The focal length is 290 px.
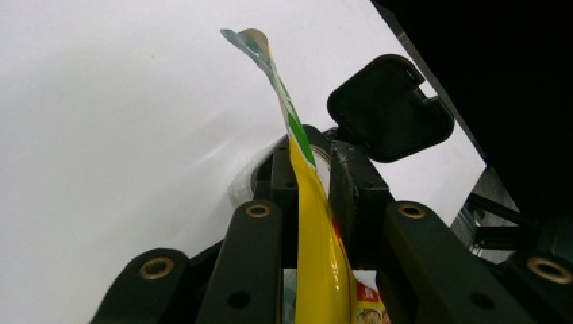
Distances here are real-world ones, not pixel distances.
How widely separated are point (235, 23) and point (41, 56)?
0.18 m

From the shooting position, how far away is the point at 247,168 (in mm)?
285

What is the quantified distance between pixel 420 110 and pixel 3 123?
299mm

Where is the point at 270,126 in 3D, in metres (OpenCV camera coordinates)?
(-0.017, -0.038, 0.311)

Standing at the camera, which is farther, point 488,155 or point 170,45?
point 488,155

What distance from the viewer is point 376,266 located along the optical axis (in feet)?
0.27

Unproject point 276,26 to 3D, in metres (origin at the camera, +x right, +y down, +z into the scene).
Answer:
(-0.012, -0.158, 0.340)

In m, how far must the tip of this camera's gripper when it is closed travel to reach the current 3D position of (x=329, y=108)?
0.13

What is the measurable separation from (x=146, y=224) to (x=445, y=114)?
239 millimetres

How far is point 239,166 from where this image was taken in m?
0.29

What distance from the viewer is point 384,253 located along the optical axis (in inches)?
3.03

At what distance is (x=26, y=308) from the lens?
0.20m

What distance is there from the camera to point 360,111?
217mm

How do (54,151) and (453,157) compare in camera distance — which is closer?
(54,151)

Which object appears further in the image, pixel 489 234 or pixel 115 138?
pixel 489 234

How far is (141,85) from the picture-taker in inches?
10.33

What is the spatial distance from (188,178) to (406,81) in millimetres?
194

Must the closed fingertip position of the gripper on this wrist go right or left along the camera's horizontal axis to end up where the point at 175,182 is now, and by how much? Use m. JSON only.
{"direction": "left", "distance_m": 0.108}

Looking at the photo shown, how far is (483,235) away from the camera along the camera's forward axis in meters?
1.36

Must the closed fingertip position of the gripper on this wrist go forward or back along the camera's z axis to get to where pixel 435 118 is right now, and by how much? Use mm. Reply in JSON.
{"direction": "forward", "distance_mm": 79}

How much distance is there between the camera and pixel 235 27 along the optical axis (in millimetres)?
316

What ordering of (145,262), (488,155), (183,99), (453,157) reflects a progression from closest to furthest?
(145,262), (183,99), (453,157), (488,155)

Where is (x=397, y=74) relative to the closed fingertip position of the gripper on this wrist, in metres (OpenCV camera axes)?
(0.061, -0.058, 0.075)

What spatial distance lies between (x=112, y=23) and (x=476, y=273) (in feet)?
1.04

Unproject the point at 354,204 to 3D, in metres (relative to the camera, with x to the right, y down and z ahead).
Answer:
(0.018, 0.011, 0.079)

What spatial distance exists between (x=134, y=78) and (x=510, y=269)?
0.946ft

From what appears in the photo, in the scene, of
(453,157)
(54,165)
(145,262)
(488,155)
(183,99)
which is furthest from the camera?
(488,155)
